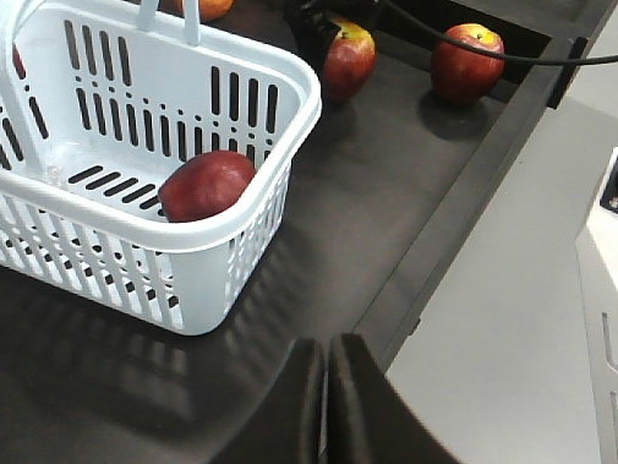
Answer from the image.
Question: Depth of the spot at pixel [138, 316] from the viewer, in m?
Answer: That's 0.448 m.

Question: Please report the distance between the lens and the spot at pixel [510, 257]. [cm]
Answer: Somewhere near 152.2 cm.

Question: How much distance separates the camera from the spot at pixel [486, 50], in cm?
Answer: I'd estimate 58.5 cm.

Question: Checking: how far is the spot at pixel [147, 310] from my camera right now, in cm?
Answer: I'd say 43.5 cm.

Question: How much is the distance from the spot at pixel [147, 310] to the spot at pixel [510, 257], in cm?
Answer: roughly 125.5 cm

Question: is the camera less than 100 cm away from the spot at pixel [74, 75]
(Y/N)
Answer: Y

